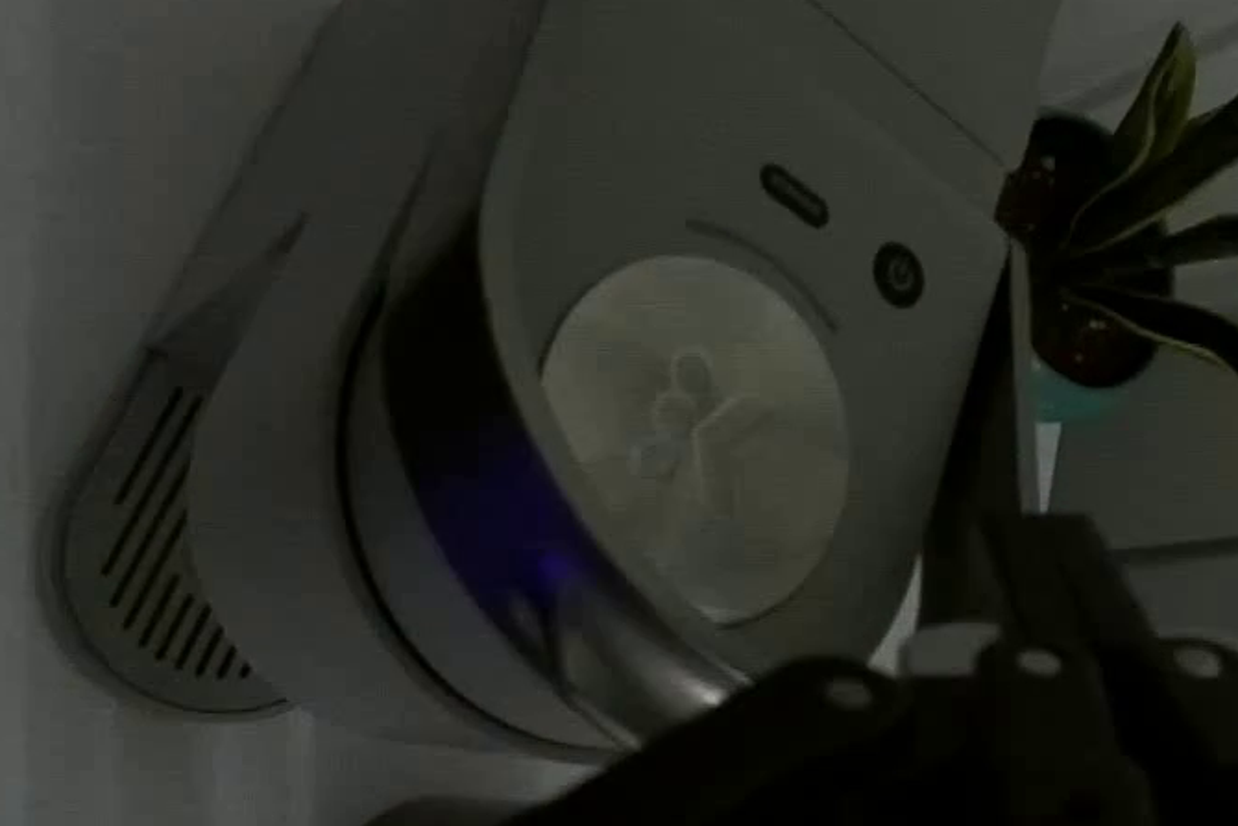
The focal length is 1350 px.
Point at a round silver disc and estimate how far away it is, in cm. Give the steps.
Position in the image: (693, 396)
Edge pixels: (626, 266), (798, 586)
Size in pixels = √((798 - 626)² + (586 - 266)²) = 363 px
True size ≈ 6.2 cm
Distance = focal length · true size / size in pixels = 1350 · 6.2 / 363 = 23.1 cm
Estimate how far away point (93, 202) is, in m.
0.463
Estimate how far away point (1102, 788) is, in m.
0.100
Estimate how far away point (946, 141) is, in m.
0.275
